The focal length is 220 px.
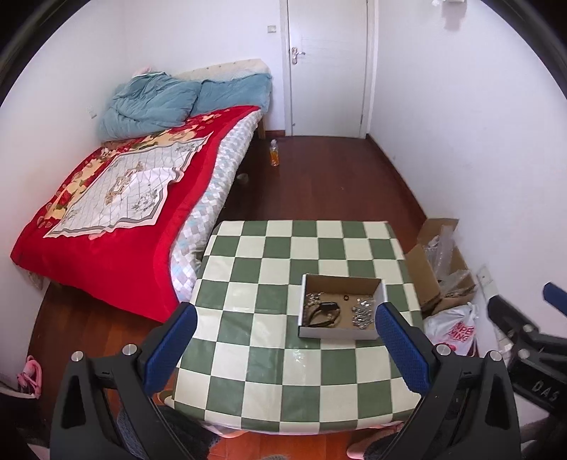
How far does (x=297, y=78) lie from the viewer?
177.8 cm

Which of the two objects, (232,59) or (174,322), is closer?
(174,322)

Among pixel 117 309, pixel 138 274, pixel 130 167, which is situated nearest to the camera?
pixel 138 274

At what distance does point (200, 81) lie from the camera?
161.5 centimetres

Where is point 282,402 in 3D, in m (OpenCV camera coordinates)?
(-0.005, 0.316, 0.336)

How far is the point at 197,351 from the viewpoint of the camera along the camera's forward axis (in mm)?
408

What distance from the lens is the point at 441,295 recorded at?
72.5 centimetres

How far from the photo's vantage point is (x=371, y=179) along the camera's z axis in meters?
1.652

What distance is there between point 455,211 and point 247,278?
1.103m

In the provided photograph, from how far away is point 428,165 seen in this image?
112.6 cm

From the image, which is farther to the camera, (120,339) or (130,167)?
(130,167)

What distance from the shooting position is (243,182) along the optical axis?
160.9 cm

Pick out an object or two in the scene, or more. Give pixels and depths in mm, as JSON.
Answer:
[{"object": "table", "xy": [248, 357], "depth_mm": 403}, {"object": "closed door", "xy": [328, 67], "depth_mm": 1663}, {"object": "red blanket", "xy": [106, 255], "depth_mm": 540}, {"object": "bed", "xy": [117, 198], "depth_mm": 780}]

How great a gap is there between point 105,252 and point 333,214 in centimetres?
124.5

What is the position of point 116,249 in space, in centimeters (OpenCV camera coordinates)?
(-54.2, 3.2, 54.3)

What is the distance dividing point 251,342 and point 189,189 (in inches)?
23.79

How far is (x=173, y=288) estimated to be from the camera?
559 millimetres

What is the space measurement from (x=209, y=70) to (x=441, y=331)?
2.699 m
